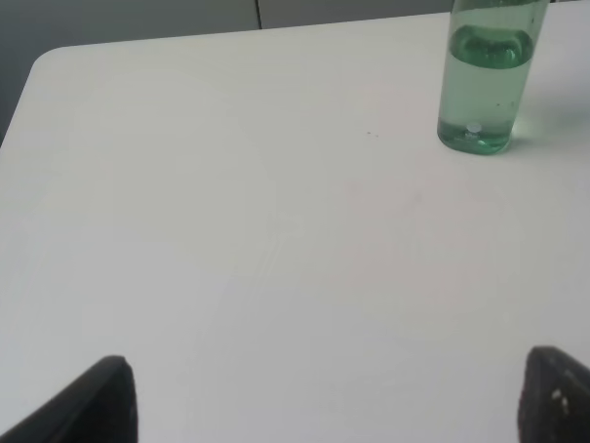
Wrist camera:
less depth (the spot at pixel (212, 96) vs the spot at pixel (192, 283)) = The spot at pixel (192, 283)
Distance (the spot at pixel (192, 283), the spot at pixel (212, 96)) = 0.219 metres
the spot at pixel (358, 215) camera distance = 0.491 metres
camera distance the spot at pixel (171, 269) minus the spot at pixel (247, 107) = -0.115 metres
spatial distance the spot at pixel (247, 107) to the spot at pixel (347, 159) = 0.119 metres
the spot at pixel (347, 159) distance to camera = 0.531 metres
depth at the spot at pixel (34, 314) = 0.444 metres
